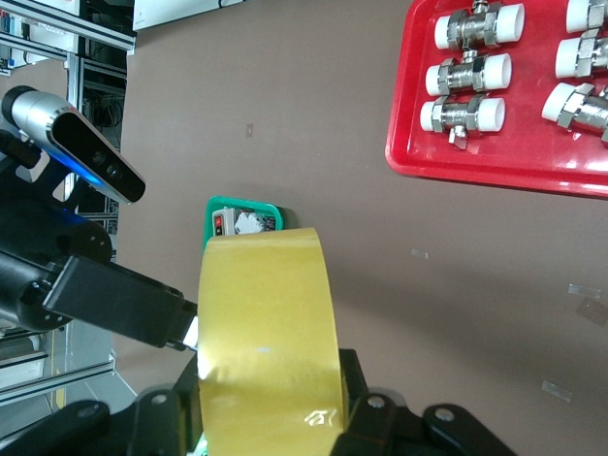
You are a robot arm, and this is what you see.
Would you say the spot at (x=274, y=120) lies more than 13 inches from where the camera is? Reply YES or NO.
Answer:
YES
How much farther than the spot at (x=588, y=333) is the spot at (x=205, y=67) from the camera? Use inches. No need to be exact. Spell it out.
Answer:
twenty-one inches
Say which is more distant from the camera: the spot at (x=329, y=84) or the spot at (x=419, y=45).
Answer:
the spot at (x=329, y=84)
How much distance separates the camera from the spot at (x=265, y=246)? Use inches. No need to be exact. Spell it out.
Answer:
seven inches
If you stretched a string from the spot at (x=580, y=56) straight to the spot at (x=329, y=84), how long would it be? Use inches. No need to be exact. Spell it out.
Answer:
sixteen inches
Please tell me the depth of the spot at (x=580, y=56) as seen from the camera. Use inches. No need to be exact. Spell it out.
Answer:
sixteen inches
